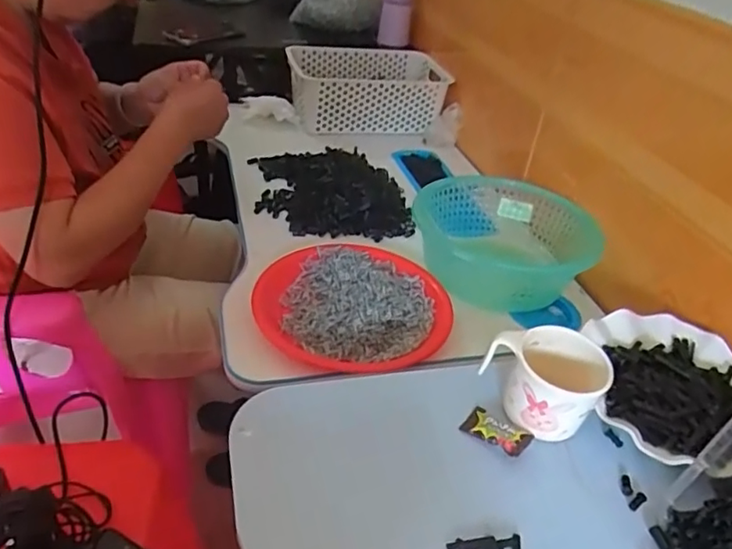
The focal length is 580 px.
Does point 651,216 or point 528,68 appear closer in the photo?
point 651,216

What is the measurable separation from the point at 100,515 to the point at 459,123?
2.842 ft

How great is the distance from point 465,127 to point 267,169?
390mm

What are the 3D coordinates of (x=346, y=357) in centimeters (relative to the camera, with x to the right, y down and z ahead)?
(-2.1, 9.1, 63.4)

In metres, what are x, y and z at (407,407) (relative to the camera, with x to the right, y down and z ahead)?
(0.035, 0.114, 0.498)

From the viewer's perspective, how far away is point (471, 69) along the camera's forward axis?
105.6 centimetres

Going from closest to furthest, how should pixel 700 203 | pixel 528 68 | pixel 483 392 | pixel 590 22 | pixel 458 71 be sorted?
pixel 483 392
pixel 700 203
pixel 590 22
pixel 528 68
pixel 458 71

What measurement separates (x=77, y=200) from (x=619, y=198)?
2.193 feet

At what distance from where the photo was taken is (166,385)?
92.1cm

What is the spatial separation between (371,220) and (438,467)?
473mm

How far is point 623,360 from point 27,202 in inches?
26.13

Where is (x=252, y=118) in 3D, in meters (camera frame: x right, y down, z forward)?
(-0.228, -0.315, 1.174)

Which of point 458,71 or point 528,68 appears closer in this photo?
point 528,68

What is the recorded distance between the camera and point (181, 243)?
1.066m

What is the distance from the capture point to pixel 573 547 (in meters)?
0.422

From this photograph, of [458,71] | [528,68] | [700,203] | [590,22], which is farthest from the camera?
[458,71]

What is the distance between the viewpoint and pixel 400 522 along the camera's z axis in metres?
0.427

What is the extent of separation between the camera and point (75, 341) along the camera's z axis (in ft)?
2.381

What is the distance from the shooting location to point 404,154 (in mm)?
1093

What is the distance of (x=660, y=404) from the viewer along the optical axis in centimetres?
49.6

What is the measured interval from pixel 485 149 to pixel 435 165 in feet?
0.316

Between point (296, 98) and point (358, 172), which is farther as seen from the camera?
point (296, 98)

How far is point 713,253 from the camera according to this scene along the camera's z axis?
2.014ft
